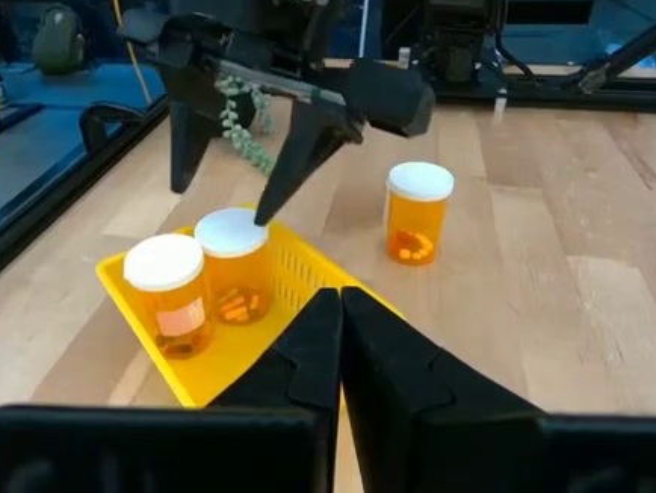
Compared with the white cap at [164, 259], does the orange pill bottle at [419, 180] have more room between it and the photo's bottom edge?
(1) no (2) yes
2
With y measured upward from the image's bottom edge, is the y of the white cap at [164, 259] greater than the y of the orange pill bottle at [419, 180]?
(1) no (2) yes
1
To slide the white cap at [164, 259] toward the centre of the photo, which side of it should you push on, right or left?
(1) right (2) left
2
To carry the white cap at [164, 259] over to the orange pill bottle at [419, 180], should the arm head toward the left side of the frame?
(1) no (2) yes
1
